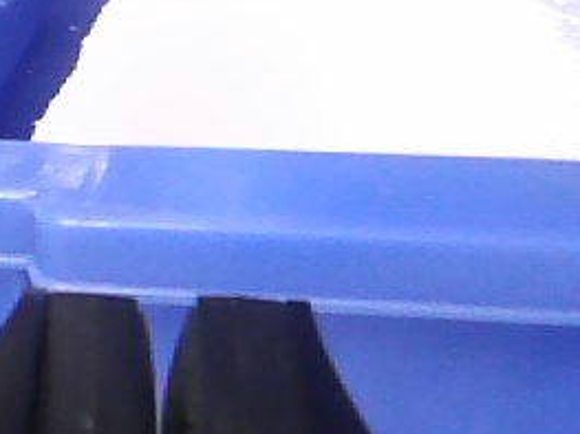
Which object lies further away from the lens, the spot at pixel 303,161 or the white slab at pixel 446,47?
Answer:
The white slab at pixel 446,47
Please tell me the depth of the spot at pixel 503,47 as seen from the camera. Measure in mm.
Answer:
426 mm
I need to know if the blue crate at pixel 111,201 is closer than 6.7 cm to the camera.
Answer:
No
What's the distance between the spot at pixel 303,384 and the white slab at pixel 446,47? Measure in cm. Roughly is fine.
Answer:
35 cm
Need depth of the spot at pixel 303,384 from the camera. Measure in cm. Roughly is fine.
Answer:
10 cm
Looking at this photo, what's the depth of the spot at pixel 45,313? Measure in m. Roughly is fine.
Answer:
0.10 m
